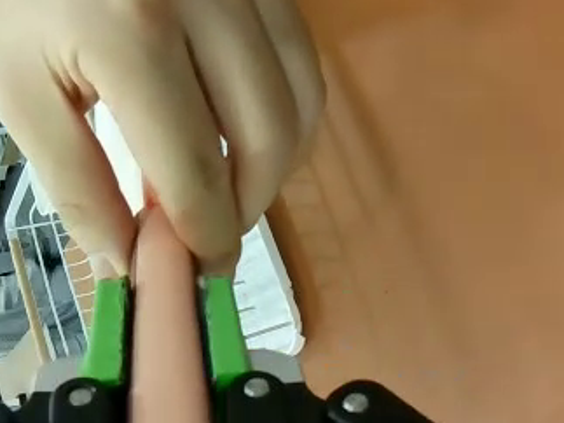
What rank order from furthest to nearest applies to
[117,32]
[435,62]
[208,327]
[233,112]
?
[435,62] → [233,112] → [117,32] → [208,327]

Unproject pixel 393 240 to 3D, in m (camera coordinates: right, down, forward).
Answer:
(0.085, 0.022, 0.475)

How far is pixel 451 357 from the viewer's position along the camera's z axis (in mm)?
446

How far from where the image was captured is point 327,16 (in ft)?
1.590

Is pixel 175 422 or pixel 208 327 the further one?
pixel 208 327

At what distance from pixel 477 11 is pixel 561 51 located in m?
0.065

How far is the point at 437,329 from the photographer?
45.4cm

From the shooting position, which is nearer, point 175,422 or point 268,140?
point 175,422

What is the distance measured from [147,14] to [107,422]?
117mm

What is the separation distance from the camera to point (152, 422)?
0.111m

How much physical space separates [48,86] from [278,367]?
118mm

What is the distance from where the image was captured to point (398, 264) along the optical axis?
47.3cm

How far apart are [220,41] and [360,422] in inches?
4.86

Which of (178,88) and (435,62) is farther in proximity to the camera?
(435,62)

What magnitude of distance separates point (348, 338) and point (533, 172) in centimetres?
22.7

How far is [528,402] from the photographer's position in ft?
1.302

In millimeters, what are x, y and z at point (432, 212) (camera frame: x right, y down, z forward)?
(107, 2, 442)

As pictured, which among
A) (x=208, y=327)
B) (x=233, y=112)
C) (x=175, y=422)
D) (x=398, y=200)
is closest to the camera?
(x=175, y=422)

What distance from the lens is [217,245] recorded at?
19.0cm

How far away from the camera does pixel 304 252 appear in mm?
560

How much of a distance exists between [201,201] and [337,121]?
32.9 centimetres

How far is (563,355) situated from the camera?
0.373 m

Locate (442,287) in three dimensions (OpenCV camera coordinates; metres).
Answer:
(0.116, 0.055, 0.445)
